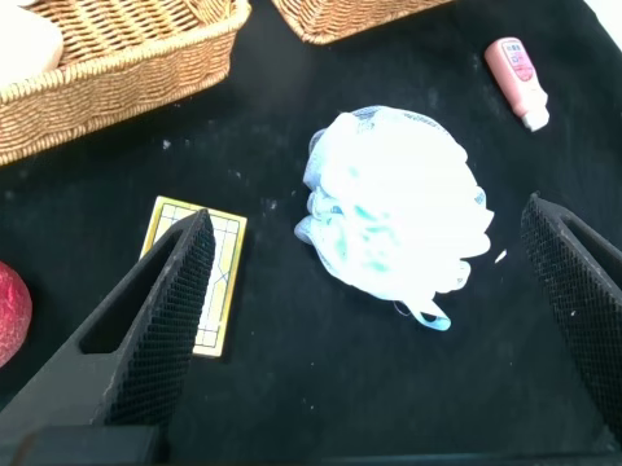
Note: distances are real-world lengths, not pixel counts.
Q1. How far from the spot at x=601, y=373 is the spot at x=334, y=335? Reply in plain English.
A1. The distance separating the spot at x=334, y=335 and the spot at x=601, y=373 is roughly 0.241 meters.

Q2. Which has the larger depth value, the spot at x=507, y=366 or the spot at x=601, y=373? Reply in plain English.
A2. Comparing how far the spot at x=507, y=366 and the spot at x=601, y=373 are from the camera, the farther is the spot at x=507, y=366.

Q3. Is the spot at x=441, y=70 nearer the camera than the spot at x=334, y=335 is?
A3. no

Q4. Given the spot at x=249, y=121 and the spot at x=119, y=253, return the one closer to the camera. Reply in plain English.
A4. Out of the spot at x=249, y=121 and the spot at x=119, y=253, closest to the camera is the spot at x=119, y=253.

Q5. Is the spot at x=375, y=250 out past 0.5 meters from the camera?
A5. no

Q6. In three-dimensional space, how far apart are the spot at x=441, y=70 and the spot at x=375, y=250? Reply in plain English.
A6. Taking depth into account, the spot at x=441, y=70 and the spot at x=375, y=250 are 0.292 meters apart.

